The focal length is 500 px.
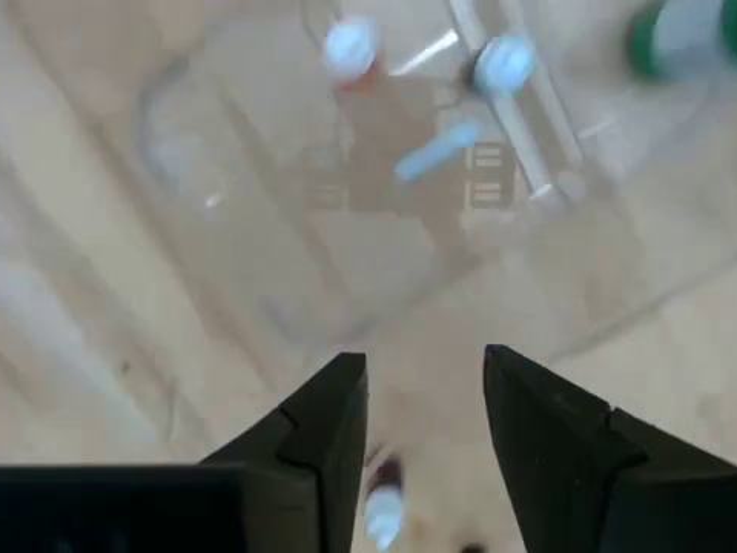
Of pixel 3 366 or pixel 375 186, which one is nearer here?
pixel 375 186

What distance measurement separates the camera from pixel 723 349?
9.44 inches

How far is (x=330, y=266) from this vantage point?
234 mm

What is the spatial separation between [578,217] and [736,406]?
0.135m

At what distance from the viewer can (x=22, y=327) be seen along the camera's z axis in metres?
0.251

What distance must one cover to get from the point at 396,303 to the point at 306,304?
44 mm

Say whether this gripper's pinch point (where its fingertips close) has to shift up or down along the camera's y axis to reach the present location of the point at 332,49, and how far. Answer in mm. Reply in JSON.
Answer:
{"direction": "up", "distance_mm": 96}

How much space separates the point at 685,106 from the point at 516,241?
0.291 ft

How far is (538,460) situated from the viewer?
3.08 inches

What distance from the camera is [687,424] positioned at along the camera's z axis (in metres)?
0.254

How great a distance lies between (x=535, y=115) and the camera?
20.9 centimetres

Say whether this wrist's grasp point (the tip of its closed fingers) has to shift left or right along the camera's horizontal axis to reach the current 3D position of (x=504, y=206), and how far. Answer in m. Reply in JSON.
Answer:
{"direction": "right", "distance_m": 0.049}

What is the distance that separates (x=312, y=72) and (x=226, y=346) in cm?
13.5

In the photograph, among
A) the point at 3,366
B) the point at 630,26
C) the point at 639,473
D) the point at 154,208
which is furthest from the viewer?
the point at 3,366

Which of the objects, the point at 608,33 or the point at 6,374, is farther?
the point at 6,374

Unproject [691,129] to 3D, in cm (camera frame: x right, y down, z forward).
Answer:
(13.8, -6.3, 20.8)

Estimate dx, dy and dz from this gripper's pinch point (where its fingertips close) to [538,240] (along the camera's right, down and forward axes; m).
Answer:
(0.065, -0.035, 0.117)

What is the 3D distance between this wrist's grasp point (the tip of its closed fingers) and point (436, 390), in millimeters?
151

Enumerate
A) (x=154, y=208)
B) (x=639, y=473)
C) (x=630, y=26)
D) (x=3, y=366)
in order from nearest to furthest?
(x=639, y=473)
(x=630, y=26)
(x=154, y=208)
(x=3, y=366)

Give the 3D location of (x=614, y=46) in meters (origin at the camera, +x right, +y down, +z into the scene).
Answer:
(0.100, -0.093, 0.199)

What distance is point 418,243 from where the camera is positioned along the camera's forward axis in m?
0.229

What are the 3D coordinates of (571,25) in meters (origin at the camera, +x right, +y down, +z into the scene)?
(0.082, -0.101, 0.197)

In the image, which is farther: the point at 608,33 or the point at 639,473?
the point at 608,33

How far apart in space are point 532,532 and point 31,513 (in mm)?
73

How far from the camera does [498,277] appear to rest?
23.3 centimetres

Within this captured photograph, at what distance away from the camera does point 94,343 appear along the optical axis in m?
0.252
